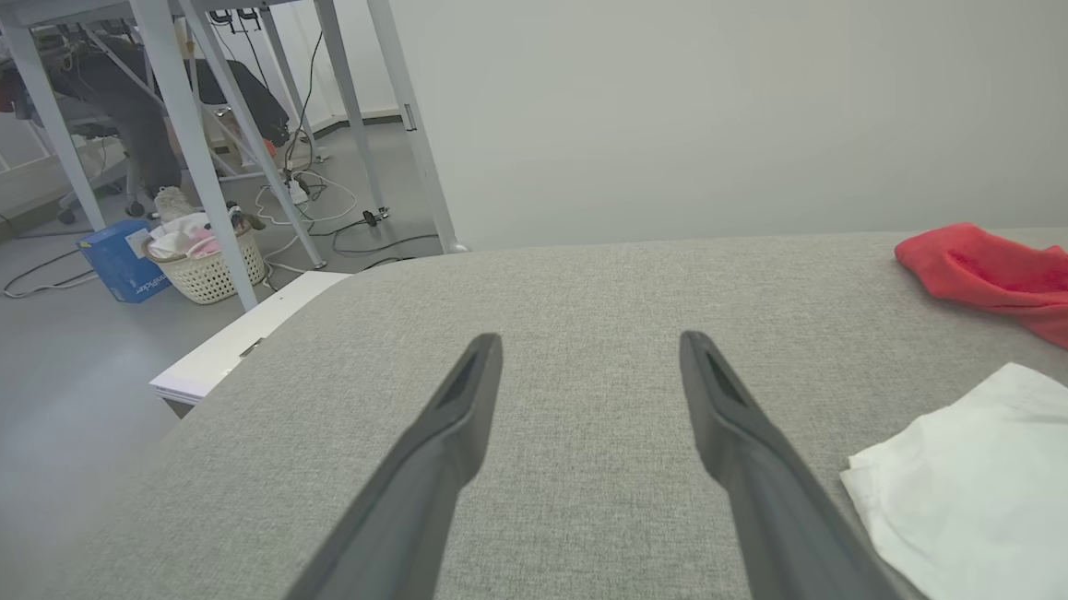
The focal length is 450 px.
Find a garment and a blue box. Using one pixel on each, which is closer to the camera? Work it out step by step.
Garment: pixel (989, 494), depth: about 17.4 cm
Blue box: pixel (132, 277), depth: about 122.2 cm
Compare the depths: 17.4 < 122.2
Answer: garment
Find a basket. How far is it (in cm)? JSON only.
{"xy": [197, 275], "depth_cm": 112.9}
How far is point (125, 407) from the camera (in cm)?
89.7
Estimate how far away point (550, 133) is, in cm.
59.3
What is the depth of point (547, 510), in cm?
20.0
